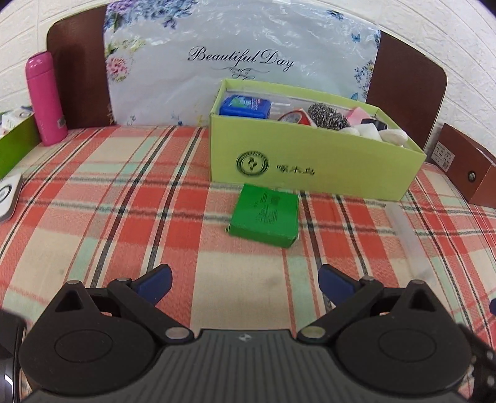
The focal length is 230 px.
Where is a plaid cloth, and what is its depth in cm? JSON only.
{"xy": [112, 202], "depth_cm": 23.4}
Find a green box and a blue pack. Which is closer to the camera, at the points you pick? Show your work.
Green box: at (266, 214), depth: about 22.0 cm
Blue pack: at (235, 105), depth: about 24.8 cm
Comparison: 22.0 < 24.8
Answer: green box
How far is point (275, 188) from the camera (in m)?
0.28
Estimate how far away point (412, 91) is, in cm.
33.3
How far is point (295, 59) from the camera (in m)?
0.32
